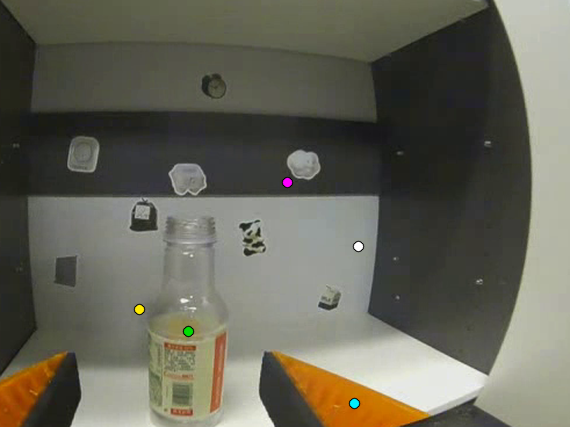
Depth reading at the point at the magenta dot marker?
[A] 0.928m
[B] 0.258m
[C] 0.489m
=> [C]
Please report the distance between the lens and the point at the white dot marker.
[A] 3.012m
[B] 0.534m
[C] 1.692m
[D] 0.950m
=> [B]
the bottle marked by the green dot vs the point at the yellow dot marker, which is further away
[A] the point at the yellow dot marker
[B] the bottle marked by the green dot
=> [A]
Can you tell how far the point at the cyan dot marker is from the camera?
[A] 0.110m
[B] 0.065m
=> [A]
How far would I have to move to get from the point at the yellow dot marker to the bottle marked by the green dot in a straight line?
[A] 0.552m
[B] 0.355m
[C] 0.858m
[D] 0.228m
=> [D]
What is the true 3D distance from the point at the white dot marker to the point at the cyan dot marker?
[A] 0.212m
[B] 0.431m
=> [B]
